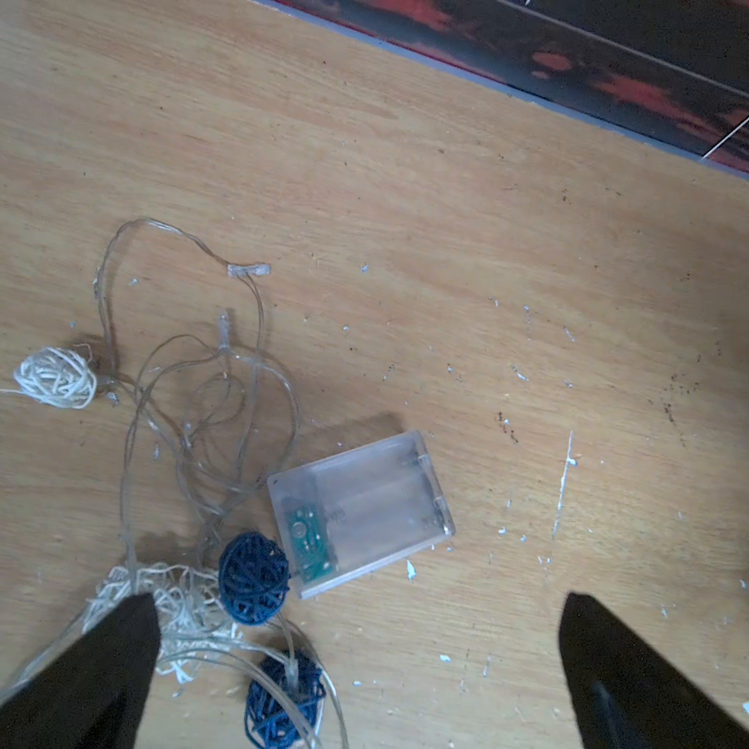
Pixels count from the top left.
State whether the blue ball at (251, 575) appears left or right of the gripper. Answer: left
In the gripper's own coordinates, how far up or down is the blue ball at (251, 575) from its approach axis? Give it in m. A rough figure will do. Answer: 0.05 down
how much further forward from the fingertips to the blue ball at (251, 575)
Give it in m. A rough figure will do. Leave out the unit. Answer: 0.05
